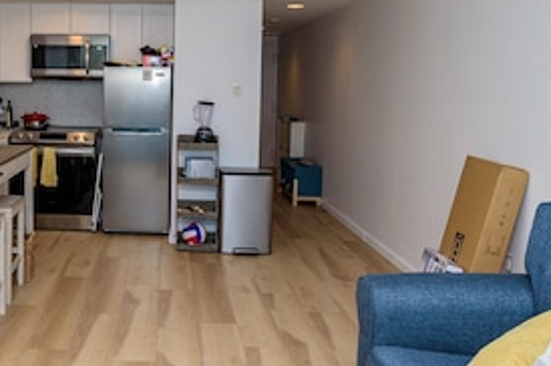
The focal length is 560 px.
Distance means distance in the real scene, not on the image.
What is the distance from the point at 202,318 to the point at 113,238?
5.79ft

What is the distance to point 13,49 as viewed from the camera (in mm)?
4932

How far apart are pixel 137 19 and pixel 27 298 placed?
2873 mm

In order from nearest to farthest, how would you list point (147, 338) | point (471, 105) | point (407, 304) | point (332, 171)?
point (407, 304) < point (147, 338) < point (471, 105) < point (332, 171)

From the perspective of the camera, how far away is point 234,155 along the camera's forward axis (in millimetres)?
5004

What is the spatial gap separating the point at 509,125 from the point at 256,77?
84.1 inches

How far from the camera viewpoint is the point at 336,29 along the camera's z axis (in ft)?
20.4

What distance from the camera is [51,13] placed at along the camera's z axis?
194 inches

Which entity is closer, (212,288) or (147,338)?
(147,338)

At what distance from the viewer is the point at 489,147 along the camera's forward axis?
3523mm

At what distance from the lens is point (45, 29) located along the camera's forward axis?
494 centimetres

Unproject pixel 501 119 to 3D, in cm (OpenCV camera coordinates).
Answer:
(117, -37, 340)

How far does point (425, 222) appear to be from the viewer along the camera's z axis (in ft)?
13.9

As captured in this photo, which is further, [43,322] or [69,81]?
[69,81]

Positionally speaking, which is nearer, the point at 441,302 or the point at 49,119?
the point at 441,302

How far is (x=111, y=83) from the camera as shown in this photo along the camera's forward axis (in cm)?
468

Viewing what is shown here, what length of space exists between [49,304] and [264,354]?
1347 mm

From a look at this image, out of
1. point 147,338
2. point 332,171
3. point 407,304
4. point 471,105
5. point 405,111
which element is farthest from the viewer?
point 332,171

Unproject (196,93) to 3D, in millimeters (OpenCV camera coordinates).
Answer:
(-703, -783, 4813)

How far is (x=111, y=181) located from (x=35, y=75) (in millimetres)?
1304

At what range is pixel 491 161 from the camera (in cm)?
347

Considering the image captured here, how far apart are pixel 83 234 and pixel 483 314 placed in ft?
11.7

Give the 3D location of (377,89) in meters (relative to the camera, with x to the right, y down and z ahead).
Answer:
(0.82, -0.83, 5.13)
